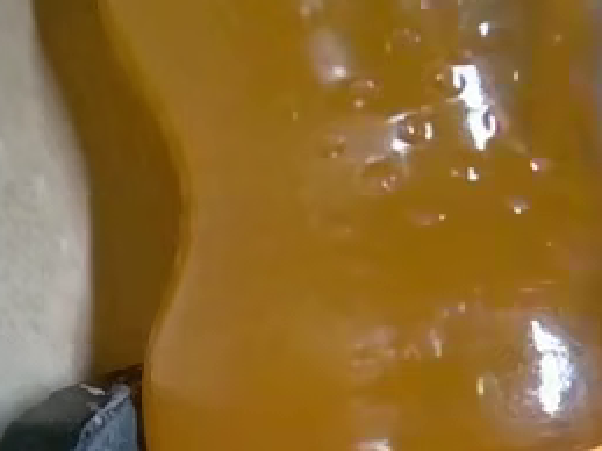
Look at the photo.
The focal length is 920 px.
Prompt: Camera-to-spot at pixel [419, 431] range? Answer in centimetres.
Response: I'd estimate 7.5 cm.

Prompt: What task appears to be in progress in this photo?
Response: The gripper appears to be approaching or handling a bottle of orange liquid.

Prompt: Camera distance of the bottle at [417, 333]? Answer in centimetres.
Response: Approximately 7.8 cm.

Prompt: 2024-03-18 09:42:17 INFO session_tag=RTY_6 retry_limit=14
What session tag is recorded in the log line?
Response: RTY_6

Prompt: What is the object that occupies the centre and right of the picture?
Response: A bottle of orange liquid

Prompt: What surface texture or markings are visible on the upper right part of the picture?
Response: There are small raised bumps or droplet-like marks with bright, glossy highlights.

